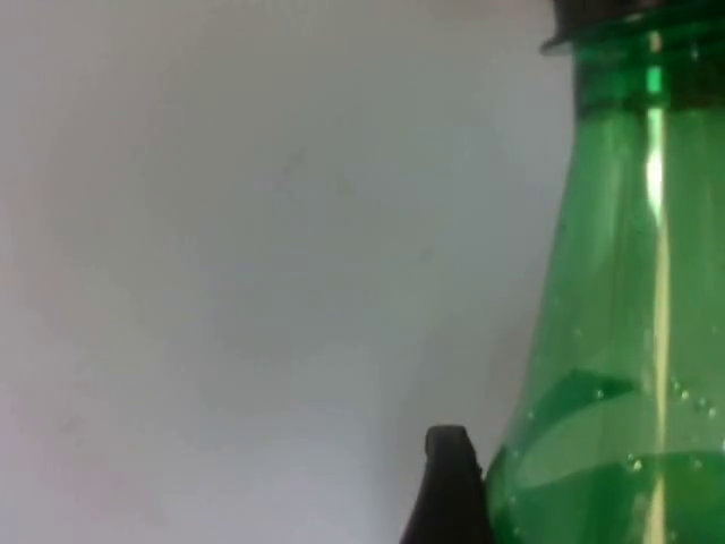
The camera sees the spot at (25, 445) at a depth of 158 mm.
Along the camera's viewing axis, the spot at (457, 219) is 167 mm out.
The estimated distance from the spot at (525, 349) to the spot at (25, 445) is 120 mm.
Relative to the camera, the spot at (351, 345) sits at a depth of 168 mm.
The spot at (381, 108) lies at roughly 160 mm from the camera.
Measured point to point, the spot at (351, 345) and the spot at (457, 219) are 40 mm apart.
